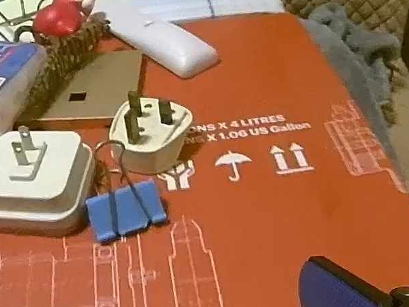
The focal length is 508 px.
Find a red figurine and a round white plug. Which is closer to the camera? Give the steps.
Red figurine: pixel (60, 16), depth ~ 40.8 cm
Round white plug: pixel (149, 135), depth ~ 31.2 cm
Compare the depths: 31.2 < 40.8
Answer: round white plug
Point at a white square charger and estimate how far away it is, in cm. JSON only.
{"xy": [34, 189], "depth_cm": 27.5}
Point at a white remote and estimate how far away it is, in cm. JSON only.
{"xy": [169, 47], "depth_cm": 39.6}
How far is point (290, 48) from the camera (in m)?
0.41
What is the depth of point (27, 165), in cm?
28.7
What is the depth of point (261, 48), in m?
0.41
